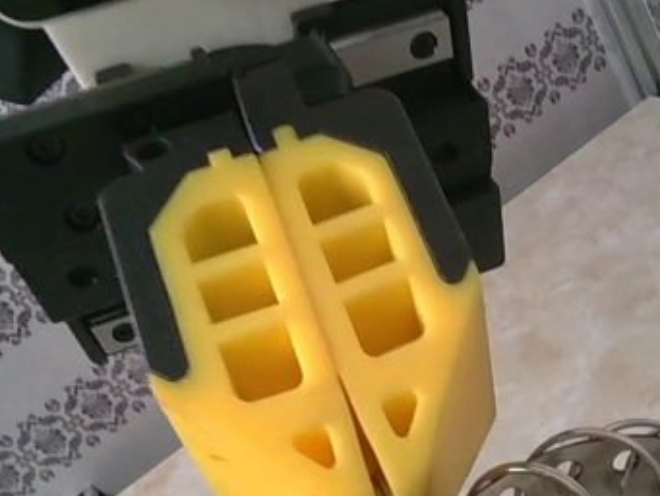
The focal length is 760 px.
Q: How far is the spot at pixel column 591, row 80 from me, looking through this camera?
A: roughly 79.2 centimetres
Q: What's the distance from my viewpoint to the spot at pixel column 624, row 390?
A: roughly 47.8 centimetres
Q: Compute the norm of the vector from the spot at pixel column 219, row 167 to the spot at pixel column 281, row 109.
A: roughly 1.6 centimetres
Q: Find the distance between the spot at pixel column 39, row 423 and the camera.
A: roughly 77.8 centimetres
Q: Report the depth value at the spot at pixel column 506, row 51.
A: roughly 76.4 centimetres
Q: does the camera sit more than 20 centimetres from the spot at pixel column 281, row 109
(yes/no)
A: no
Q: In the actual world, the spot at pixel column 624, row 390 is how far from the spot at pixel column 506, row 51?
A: roughly 40.7 centimetres
